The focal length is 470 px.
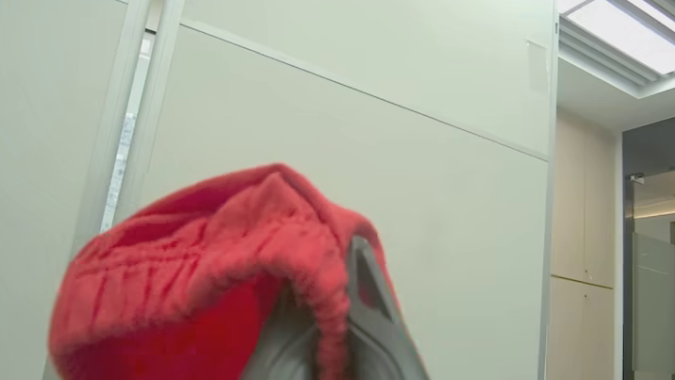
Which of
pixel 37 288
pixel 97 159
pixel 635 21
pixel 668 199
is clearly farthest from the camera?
pixel 668 199

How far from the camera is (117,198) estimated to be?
714 millimetres

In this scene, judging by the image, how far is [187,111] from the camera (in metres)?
0.793

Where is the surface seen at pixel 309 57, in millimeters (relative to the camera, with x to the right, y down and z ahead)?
(-57, -264, 929)

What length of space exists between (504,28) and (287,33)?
632 millimetres

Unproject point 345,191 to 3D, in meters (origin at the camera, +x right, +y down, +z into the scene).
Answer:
(0.015, 0.006, 0.916)

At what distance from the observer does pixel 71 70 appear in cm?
71.6

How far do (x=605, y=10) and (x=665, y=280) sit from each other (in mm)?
2499

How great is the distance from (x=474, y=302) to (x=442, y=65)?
549mm

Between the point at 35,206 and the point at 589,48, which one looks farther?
the point at 589,48

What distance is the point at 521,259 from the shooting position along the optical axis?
3.697ft

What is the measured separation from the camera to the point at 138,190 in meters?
0.730

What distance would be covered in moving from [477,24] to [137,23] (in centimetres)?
81.2

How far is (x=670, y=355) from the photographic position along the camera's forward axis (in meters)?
3.921

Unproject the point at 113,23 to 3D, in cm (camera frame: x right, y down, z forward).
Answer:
(-37.4, -27.8, 75.8)

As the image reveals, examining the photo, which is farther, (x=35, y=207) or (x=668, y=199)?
(x=668, y=199)

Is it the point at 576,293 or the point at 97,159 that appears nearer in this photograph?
the point at 97,159

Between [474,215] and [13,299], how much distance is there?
907mm

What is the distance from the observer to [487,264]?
1.070 metres

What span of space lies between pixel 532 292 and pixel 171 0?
101.3 centimetres

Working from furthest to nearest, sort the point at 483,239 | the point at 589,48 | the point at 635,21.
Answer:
the point at 589,48 > the point at 635,21 > the point at 483,239

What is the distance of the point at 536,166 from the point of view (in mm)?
1205

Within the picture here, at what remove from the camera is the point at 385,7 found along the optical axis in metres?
1.045
